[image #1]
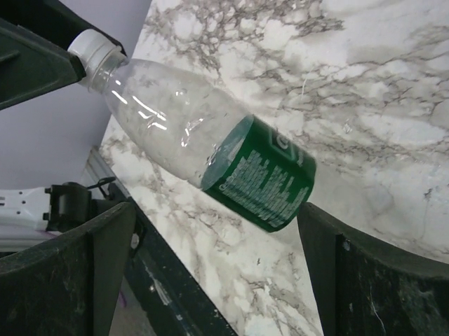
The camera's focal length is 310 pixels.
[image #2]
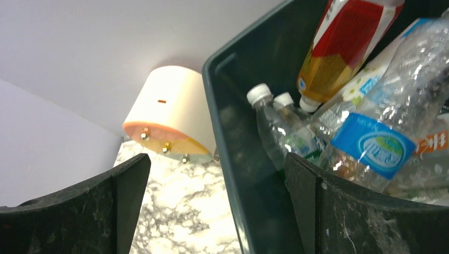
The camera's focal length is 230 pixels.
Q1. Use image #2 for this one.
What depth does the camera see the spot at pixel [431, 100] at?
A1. Roughly 8.2 in from the viewpoint.

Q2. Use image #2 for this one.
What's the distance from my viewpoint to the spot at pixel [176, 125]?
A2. The depth is 19.9 in.

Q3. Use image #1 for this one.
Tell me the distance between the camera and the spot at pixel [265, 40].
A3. The depth is 16.8 in.

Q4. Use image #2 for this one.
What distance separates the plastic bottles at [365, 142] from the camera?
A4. Approximately 8.2 in.

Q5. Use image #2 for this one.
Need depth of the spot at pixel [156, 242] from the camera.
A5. 25.7 in.

